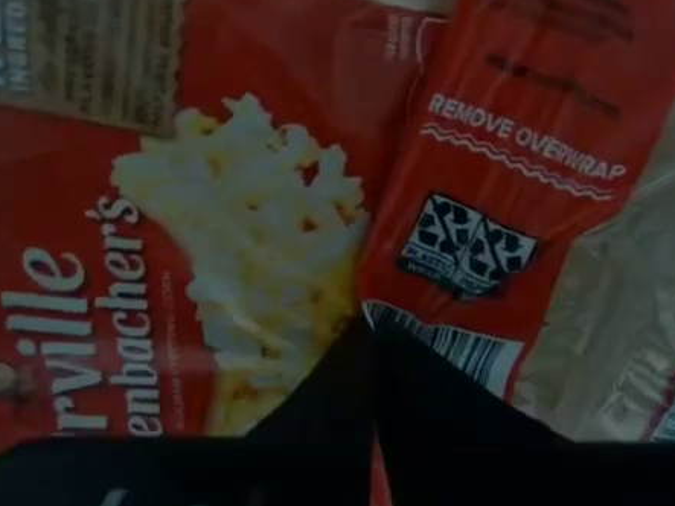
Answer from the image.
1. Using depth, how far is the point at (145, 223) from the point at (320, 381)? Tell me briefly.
That's roughly 4.8 cm.
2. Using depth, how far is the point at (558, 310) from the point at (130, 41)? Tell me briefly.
That's roughly 10.4 cm.
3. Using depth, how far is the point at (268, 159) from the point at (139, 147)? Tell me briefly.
That's roughly 2.4 cm.
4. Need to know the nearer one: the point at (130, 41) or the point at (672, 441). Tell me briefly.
The closer one is the point at (130, 41).
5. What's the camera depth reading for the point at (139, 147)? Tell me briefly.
The depth is 9.1 cm.
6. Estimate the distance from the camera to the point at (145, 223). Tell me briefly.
It's about 9.5 cm away.
